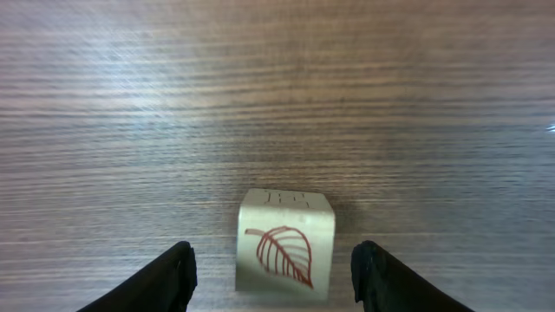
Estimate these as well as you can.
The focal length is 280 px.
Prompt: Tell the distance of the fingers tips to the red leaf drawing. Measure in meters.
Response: 0.008m

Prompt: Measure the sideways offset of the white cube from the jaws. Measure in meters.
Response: right 0.004m

